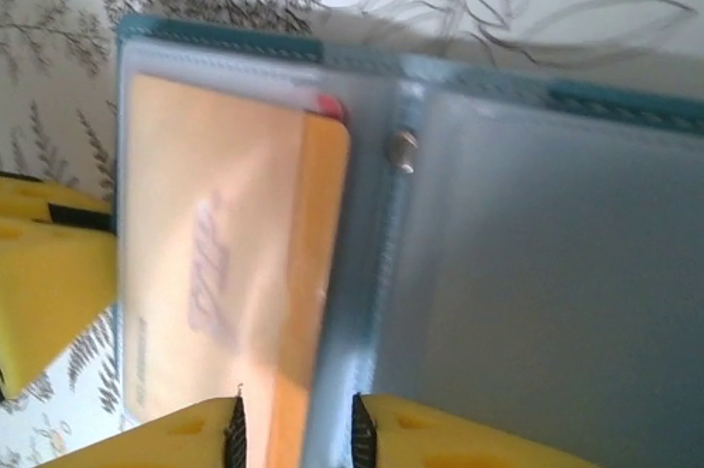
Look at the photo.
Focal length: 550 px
Q: Supposing the image were spun a quarter turn twice, would the wallet lie to the left or right of the orange VIP card at (234, 179)?
A: left
Q: If the orange VIP card at (234, 179) tows the wallet behind it, which way is the pair heading in the image, right or left?
A: left
